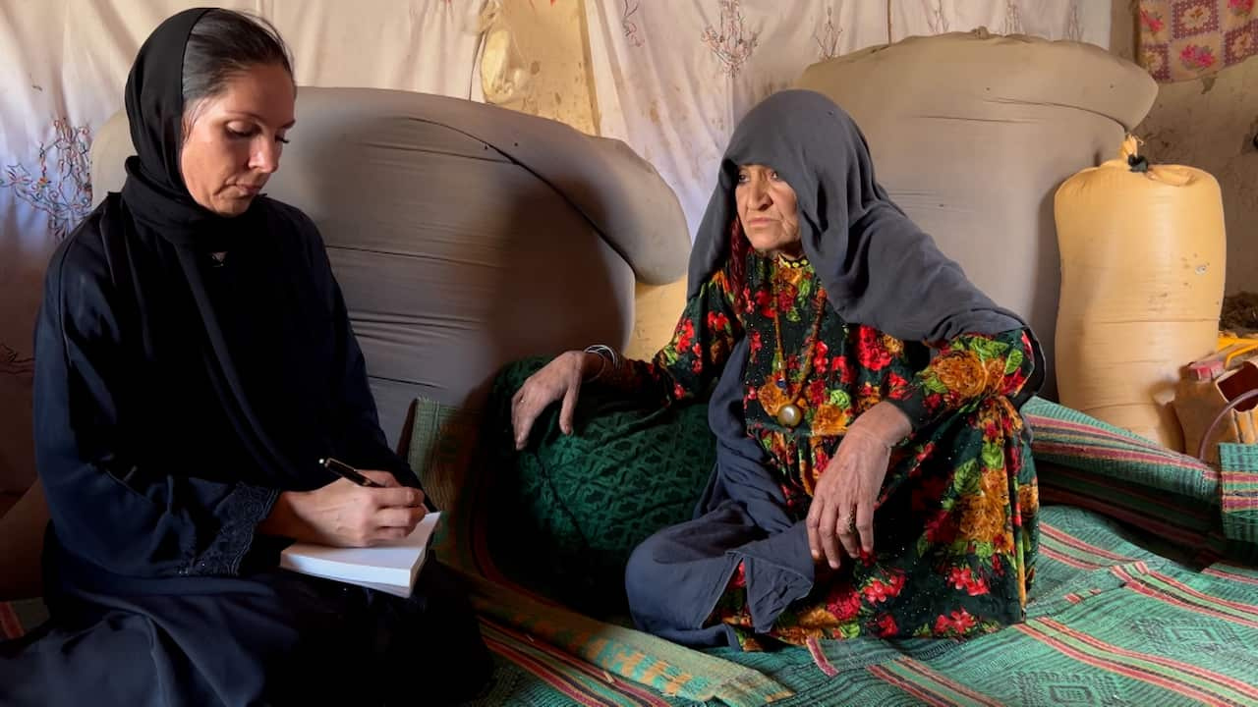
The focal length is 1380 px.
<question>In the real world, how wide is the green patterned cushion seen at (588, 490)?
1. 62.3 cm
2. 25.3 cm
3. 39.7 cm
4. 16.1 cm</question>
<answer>3. 39.7 cm</answer>
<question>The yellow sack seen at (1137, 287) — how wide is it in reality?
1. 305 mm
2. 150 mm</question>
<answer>1. 305 mm</answer>
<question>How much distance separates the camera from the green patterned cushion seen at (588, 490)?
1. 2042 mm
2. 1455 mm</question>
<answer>1. 2042 mm</answer>
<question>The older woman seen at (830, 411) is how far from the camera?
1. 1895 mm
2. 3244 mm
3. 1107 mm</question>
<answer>1. 1895 mm</answer>
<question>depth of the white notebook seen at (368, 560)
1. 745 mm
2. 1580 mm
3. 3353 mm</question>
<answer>2. 1580 mm</answer>
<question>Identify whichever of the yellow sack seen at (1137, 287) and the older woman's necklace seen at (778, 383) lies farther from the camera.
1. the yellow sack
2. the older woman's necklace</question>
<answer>1. the yellow sack</answer>
